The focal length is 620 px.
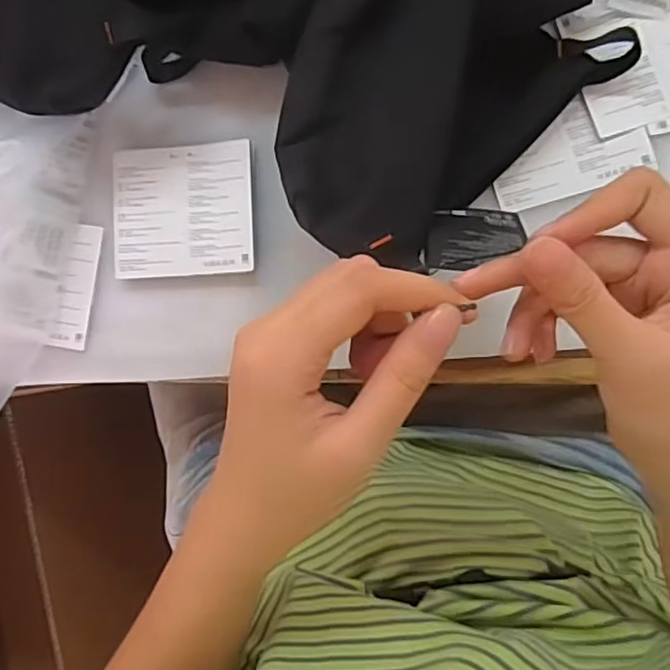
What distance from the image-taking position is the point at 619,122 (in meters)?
0.403

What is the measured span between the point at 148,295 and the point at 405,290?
0.932 feet

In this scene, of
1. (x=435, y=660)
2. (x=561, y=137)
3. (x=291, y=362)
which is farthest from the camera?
(x=561, y=137)

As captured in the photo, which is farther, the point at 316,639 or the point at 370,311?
the point at 316,639

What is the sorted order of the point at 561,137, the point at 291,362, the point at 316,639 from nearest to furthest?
the point at 291,362 < the point at 316,639 < the point at 561,137

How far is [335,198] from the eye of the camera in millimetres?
313

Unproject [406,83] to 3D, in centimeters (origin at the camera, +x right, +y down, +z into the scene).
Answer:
(3.7, -13.0, 31.9)

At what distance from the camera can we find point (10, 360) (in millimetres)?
417

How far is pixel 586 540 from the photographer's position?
15.02 inches

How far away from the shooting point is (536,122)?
0.392 meters

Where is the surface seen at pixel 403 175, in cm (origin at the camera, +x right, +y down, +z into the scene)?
(3.4, -8.0, 31.0)

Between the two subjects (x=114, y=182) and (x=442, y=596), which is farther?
(x=114, y=182)

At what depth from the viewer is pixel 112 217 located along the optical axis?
0.430 meters

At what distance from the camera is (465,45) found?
0.321 m

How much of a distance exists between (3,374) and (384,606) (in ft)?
0.947

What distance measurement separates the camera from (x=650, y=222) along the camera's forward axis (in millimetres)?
229

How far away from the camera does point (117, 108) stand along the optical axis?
436 mm

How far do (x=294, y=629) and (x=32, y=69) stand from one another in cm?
34.9

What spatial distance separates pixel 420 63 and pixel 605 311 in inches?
6.70

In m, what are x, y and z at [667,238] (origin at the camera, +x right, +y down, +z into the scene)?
(0.118, -0.034, 0.226)

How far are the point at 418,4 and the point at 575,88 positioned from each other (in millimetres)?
127

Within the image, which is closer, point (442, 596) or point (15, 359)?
point (442, 596)
